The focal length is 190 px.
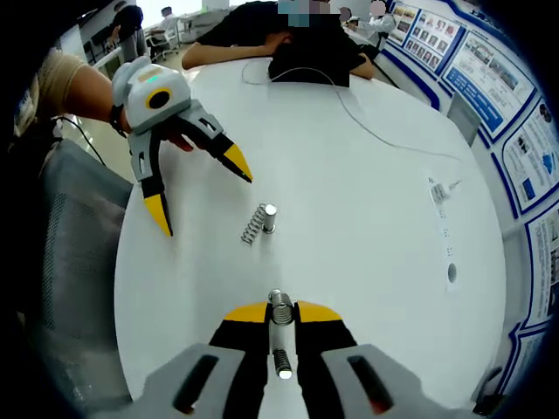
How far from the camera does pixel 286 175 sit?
26.5cm

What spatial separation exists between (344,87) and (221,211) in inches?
18.63

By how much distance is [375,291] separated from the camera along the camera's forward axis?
0.708ft

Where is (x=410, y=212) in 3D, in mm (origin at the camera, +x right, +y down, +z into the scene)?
(226, -5, 273)

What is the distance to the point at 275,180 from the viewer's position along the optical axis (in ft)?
0.85

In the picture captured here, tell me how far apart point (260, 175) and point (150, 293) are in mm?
226

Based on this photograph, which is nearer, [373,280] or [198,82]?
[373,280]

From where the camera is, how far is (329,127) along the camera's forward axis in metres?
0.32

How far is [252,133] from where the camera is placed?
0.29 m

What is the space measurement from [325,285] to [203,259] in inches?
6.04

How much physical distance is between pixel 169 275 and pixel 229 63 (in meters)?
0.59

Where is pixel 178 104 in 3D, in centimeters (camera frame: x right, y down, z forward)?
(-11.4, -12.1, 15.1)

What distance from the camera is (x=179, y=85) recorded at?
126 millimetres

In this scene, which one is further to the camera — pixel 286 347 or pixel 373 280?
pixel 373 280

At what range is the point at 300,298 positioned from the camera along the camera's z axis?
20.3 cm

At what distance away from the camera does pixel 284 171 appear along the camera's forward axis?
26.7 centimetres

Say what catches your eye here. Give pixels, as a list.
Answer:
- grey chair [60,254]

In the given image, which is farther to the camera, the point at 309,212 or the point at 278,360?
the point at 309,212
